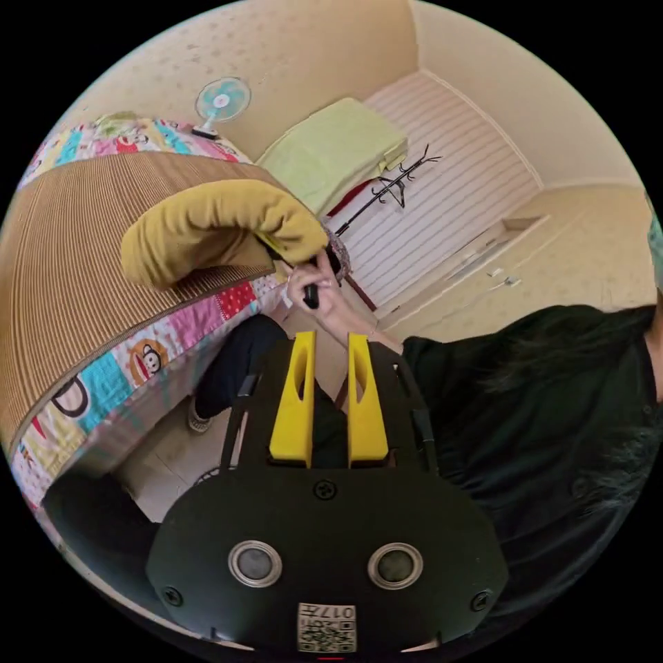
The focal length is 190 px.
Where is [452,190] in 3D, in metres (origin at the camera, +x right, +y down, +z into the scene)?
(1.447, -1.826, 1.724)

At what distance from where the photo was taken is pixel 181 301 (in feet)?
0.749

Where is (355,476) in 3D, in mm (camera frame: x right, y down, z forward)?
(6, 41, 50)

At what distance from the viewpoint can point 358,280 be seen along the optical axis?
2478mm

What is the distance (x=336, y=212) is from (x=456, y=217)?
1.519 metres

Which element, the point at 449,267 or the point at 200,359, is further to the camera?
the point at 449,267

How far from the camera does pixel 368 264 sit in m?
2.359

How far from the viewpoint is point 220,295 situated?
29.6 cm

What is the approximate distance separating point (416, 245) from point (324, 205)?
1.207 meters

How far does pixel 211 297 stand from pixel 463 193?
2.876 m

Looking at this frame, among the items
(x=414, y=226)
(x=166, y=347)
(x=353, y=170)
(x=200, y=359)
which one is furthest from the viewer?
(x=414, y=226)

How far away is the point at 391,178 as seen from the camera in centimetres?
175.2

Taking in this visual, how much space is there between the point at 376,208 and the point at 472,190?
4.274 ft

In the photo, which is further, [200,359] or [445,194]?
[445,194]

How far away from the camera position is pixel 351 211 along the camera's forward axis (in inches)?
82.01

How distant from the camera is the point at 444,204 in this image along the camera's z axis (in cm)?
184.4

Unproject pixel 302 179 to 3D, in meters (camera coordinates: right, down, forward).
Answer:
(-0.329, -1.674, 1.635)

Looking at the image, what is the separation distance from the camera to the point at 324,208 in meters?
1.821

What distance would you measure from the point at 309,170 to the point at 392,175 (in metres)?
0.953

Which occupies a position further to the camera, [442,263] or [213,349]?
[442,263]

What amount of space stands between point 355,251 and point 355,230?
10.65 inches

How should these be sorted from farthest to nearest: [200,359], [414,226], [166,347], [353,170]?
1. [414,226]
2. [353,170]
3. [200,359]
4. [166,347]

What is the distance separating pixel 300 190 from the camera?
66.83 inches
